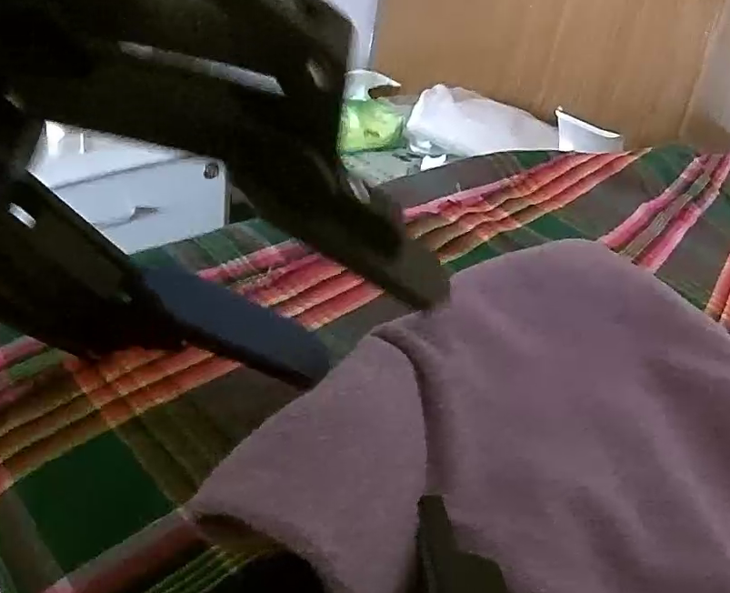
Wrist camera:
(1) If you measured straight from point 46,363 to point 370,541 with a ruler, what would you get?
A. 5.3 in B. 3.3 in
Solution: A. 5.3 in
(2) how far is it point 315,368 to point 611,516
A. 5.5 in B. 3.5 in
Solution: B. 3.5 in
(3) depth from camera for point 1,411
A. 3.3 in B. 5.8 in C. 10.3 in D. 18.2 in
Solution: B. 5.8 in
